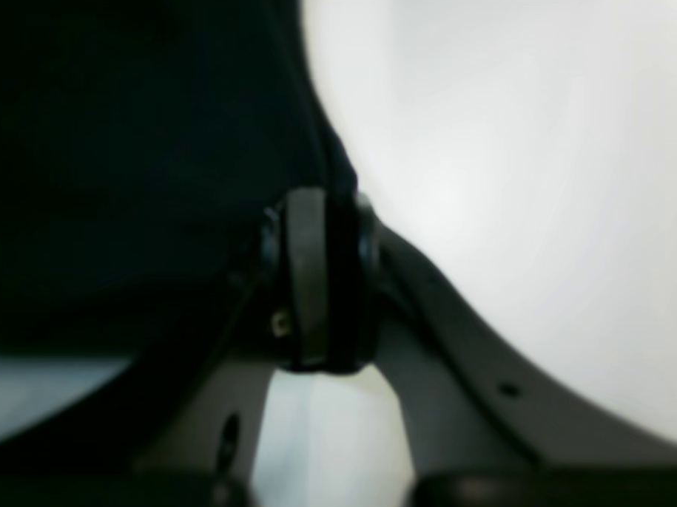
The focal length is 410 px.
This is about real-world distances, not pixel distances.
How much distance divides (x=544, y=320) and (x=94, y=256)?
184 mm

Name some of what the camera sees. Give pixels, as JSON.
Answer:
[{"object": "cloth", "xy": [83, 170]}]

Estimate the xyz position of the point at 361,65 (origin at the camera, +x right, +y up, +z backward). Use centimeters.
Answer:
(0.9, 7.6, -16.3)

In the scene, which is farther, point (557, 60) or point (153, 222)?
point (557, 60)

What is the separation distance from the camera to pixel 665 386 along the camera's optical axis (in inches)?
8.22

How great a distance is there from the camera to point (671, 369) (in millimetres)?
210

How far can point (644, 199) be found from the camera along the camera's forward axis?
0.661 feet

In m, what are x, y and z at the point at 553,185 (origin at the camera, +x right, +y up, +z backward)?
(0.099, 0.031, -0.187)

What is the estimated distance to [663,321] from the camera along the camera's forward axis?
0.681ft

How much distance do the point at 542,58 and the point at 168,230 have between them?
0.18 metres

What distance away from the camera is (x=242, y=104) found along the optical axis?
131 mm

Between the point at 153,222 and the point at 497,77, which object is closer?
the point at 153,222

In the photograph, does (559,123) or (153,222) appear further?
(559,123)

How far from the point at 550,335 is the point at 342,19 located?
6.51 inches

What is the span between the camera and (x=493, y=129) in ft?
0.58

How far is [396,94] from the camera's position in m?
0.17

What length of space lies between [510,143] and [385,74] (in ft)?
0.21

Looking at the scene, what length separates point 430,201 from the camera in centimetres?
17.2
